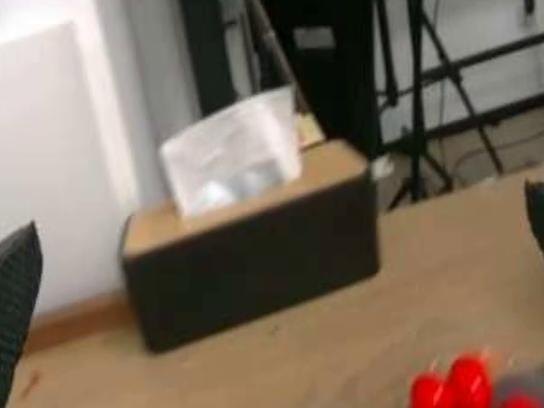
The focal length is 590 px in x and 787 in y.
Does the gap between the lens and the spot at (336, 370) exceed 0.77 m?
no

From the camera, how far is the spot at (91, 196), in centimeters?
55.6 cm

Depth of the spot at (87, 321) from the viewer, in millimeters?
582 mm

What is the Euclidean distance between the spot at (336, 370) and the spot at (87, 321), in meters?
0.270 m

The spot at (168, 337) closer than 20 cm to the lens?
no

